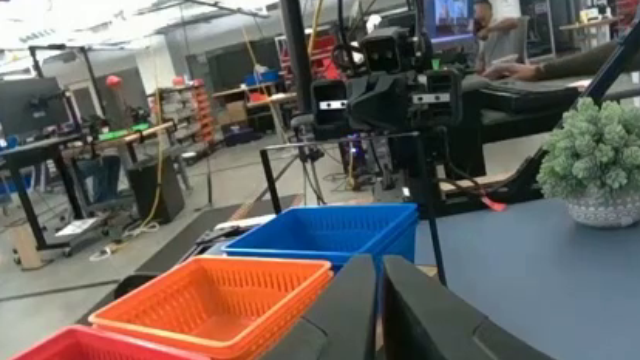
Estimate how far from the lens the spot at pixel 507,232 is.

Roughly 66.5 centimeters from the viewpoint.

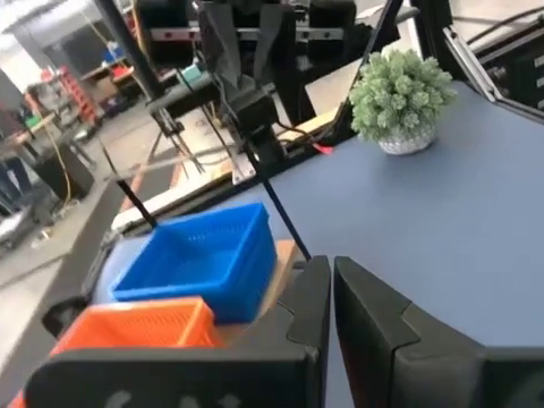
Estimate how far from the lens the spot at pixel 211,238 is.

Roughly 51.1 centimeters from the viewpoint.

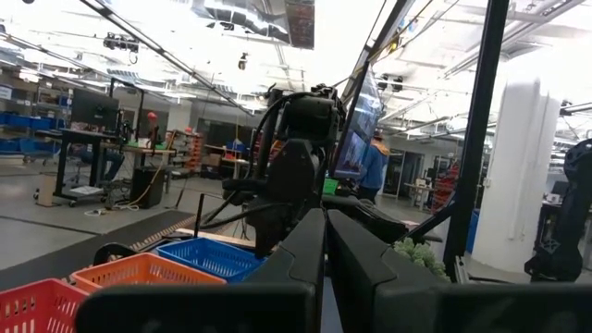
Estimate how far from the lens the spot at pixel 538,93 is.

Roughly 320.3 centimeters from the viewpoint.

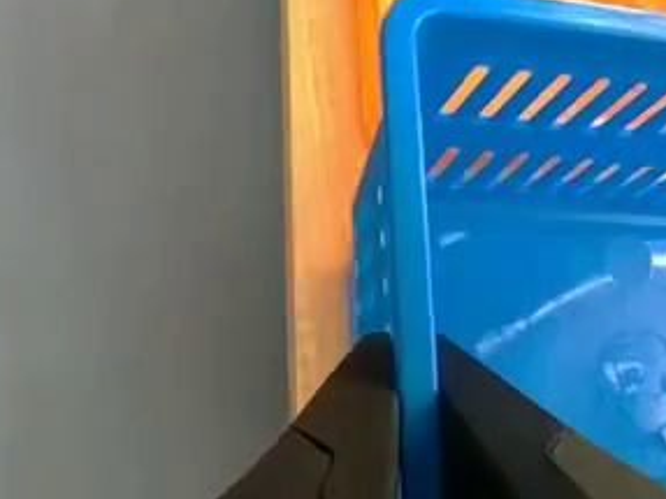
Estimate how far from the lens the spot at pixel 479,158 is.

Roughly 16.2 centimeters from the viewpoint.

